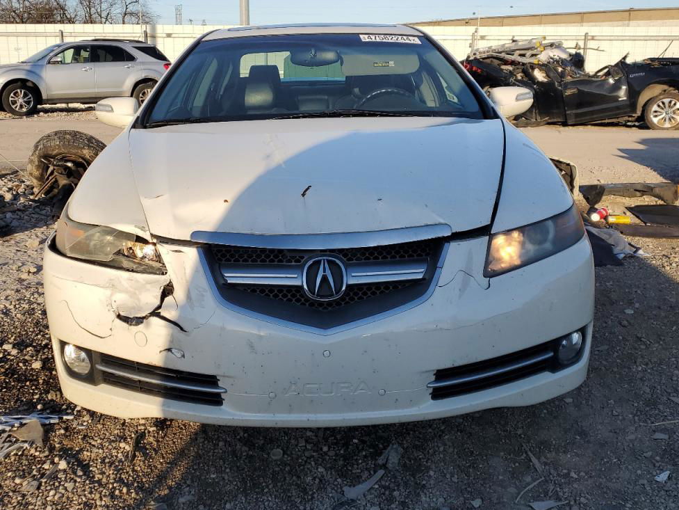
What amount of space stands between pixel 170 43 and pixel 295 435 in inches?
790

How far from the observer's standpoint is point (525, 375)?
2077 mm

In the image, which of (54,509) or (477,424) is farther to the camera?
(477,424)

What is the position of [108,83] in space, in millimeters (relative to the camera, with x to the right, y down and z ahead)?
(-5207, -3863, 14231)

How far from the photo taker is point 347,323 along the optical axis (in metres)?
1.86

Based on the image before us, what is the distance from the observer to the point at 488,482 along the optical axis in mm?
2131

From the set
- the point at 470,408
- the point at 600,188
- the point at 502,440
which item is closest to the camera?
the point at 470,408

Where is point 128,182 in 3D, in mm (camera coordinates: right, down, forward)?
(-751, -258, 2262)

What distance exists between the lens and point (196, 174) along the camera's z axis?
2231mm

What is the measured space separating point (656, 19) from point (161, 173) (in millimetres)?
54462

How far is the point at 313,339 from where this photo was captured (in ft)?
6.01

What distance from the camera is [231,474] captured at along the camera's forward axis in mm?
2168

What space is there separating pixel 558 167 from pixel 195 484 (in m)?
4.23

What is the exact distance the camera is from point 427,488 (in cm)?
210

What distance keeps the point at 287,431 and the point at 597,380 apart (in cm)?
136

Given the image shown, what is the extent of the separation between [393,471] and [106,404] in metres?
0.98

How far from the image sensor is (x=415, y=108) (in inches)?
119

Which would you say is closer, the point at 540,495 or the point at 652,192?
the point at 540,495

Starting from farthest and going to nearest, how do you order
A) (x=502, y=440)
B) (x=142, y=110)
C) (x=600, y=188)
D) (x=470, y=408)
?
(x=600, y=188) → (x=142, y=110) → (x=502, y=440) → (x=470, y=408)

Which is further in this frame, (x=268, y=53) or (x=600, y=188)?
(x=600, y=188)

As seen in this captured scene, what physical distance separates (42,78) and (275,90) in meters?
12.6

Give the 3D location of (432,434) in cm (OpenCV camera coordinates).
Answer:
(35, 67, 238)

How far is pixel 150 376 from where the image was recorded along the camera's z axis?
2005mm
